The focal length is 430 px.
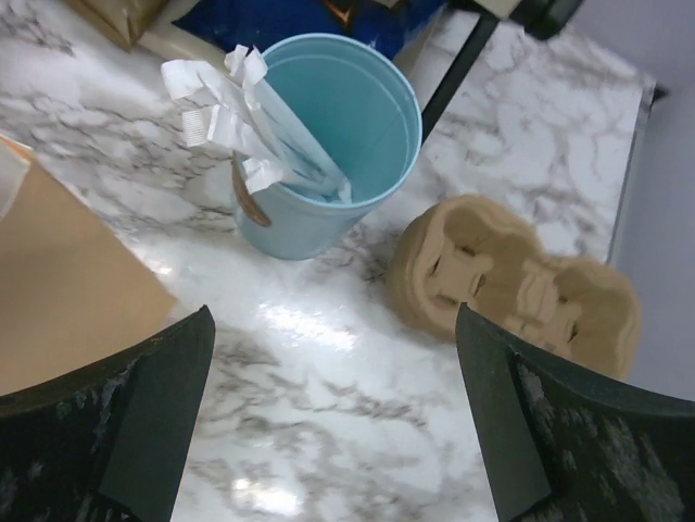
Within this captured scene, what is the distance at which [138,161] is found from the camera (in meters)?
0.351

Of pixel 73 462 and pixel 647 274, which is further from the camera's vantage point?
pixel 647 274

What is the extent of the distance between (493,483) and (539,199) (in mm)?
407

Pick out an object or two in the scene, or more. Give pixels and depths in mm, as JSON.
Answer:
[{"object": "light-blue cup", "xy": [364, 139], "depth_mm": 315}, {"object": "tan moulded cup carrier", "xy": [515, 283], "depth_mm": 337}]

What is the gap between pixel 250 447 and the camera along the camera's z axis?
0.338 meters

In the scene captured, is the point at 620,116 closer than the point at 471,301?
No

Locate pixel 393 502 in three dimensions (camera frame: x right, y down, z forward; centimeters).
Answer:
(3.7, 20.5, 36.2)

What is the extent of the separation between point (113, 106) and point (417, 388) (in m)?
0.357

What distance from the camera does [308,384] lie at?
1.179 feet

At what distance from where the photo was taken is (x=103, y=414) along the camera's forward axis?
8.2 centimetres

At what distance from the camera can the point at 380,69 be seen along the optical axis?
0.258 m

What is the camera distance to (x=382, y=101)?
0.277 metres

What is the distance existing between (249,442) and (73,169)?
25.8 centimetres

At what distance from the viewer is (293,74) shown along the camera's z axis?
0.262 meters

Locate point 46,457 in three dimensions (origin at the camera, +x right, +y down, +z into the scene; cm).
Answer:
(-4.8, 3.1, 6.7)

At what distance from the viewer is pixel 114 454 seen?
0.086 meters

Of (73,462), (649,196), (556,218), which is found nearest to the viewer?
(73,462)

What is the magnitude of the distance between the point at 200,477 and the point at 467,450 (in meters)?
0.232
